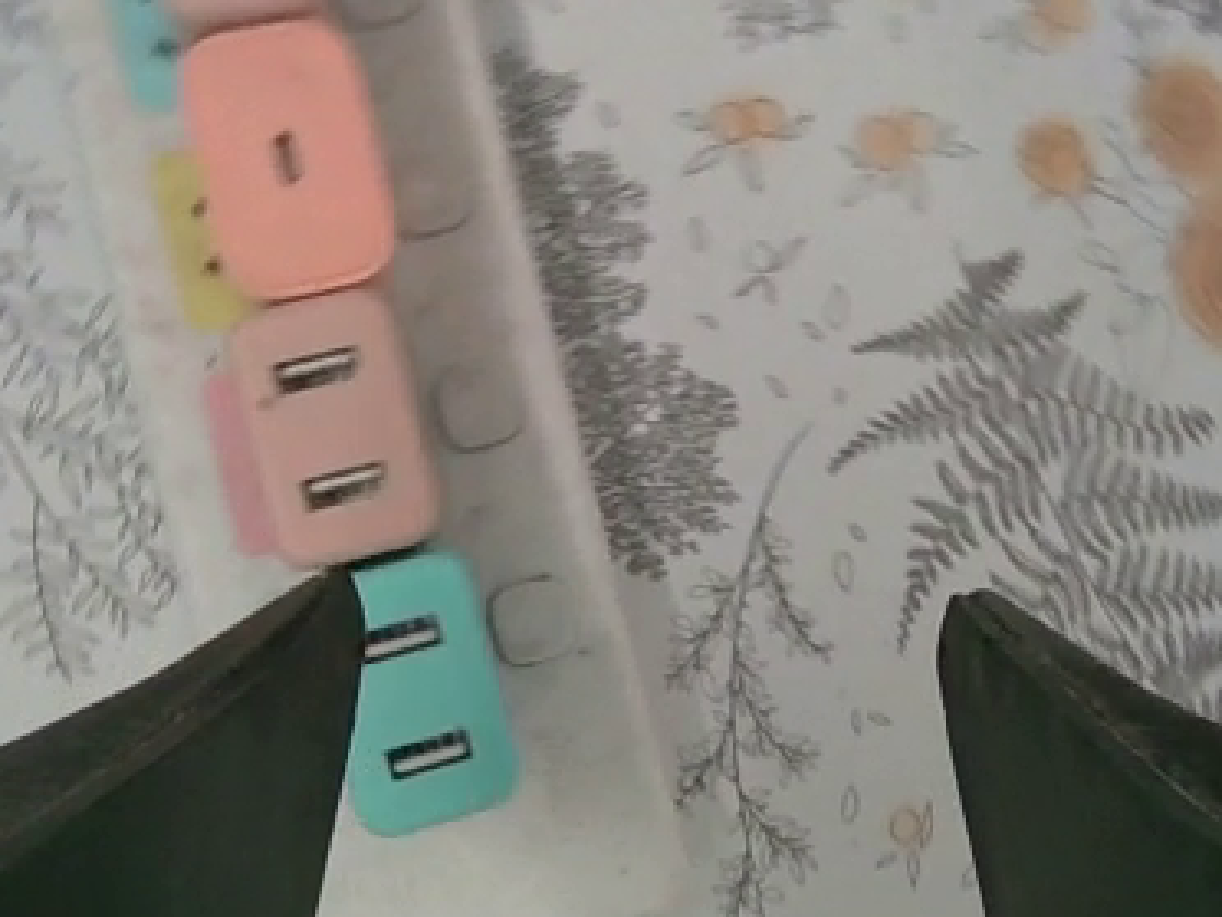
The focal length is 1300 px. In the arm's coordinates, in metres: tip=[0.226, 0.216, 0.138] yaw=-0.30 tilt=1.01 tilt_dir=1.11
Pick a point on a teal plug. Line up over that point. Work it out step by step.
Teal plug: pixel (435, 757)
Spot straight below the gripper: (533, 610)
Gap right in the image ≈ -0.020 m
Gap up in the image ≈ -0.023 m
Image right, in the arm's axes = (cos(yaw), sin(yaw)) = (cos(-0.30), sin(-0.30)) = (0.955, -0.296)
Image up, in the arm's axes = (-sin(yaw), cos(yaw)) = (0.296, 0.955)
Move = gap right × image right + gap up × image up = -0.020 × (0.955, -0.296) + (-0.023) × (0.296, 0.955) = (-0.026, -0.016) m
Target = tip + move = (0.226, 0.216) + (-0.026, -0.016) = (0.200, 0.200) m
Length of the move = √((-0.026)² + (-0.016)²) = 0.031 m
Lined up already (within 0.02 m)? 0.031 ≥ 0.02, so no
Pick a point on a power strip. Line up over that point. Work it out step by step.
Power strip: pixel (514, 882)
Spot straight below the gripper: (533, 610)
Gap right in the image ≈ -0.003 m
Gap up in the image ≈ -0.050 m
Image right, in the arm's axes = (cos(yaw), sin(yaw)) = (cos(-0.30), sin(-0.30)) = (0.955, -0.296)
Image up, in the arm's axes = (-sin(yaw), cos(yaw)) = (0.296, 0.955)
Move = gap right × image right + gap up × image up = -0.003 × (0.955, -0.296) + (-0.050) × (0.296, 0.955) = (-0.018, -0.047) m
Target = tip + move = (0.226, 0.216) + (-0.018, -0.047) = (0.208, 0.169) m
Length of the move = √((-0.018)² + (-0.047)²) = 0.050 m
Lined up already (within 0.02 m)? 0.050 ≥ 0.02, so no
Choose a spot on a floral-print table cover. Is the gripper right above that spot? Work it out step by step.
Floral-print table cover: pixel (1105, 110)
Spot straight below the gripper: (533, 610)
Gap right in the image ≈ 0.142 m
Gap up in the image ≈ 0.122 m
Image right, in the arm's axes = (cos(yaw), sin(yaw)) = (cos(-0.30), sin(-0.30)) = (0.955, -0.296)
Image up, in the arm's axes = (-sin(yaw), cos(yaw)) = (0.296, 0.955)
Move = gap right × image right + gap up × image up = 0.142 × (0.955, -0.296) + 0.122 × (0.296, 0.955) = (0.172, 0.074) m
Target = tip + move = (0.226, 0.216) + (0.172, 0.074) = (0.398, 0.290) m
Length of the move = √(0.172² + 0.074²) = 0.187 m
Lined up (within 0.02 m)? 0.187 ≥ 0.02, so no
